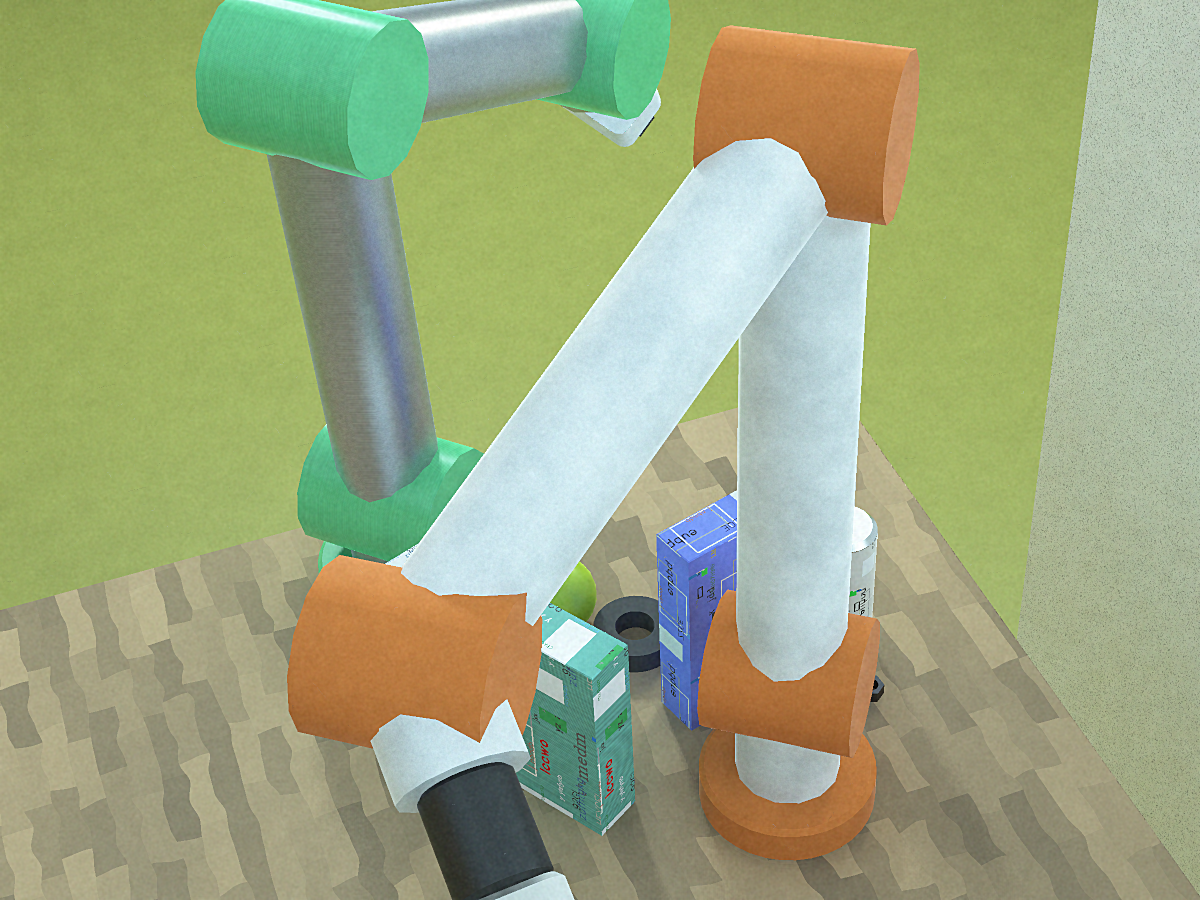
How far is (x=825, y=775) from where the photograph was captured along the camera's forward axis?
155.9 centimetres

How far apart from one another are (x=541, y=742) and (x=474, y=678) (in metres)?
0.476

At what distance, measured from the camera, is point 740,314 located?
46.85 inches

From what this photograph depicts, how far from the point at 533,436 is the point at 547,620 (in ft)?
1.263

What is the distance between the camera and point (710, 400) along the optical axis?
10.604ft

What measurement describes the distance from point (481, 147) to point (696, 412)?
81.4cm

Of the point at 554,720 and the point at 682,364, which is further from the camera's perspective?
the point at 554,720

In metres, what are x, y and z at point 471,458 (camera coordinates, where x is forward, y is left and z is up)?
(1.710, 0.102, -0.007)

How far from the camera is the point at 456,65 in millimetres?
1517

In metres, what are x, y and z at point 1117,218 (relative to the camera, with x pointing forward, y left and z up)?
(1.885, -0.455, 0.204)

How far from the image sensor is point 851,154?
1.180 meters

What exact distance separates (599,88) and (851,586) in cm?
43.2

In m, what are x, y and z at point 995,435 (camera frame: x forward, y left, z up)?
(3.147, -0.581, 0.021)

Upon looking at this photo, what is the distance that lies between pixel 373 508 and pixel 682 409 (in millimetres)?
546

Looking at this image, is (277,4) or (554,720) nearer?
(277,4)

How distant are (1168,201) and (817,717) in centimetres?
60.1

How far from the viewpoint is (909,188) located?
3624 mm

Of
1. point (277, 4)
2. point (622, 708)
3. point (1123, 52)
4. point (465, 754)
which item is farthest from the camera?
point (1123, 52)

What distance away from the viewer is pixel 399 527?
5.501 ft

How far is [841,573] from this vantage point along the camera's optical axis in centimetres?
143.2

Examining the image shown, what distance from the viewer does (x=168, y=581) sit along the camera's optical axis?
1814 millimetres

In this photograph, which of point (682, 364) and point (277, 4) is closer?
point (682, 364)

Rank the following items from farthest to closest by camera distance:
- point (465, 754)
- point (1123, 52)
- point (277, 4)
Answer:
point (1123, 52) > point (277, 4) > point (465, 754)
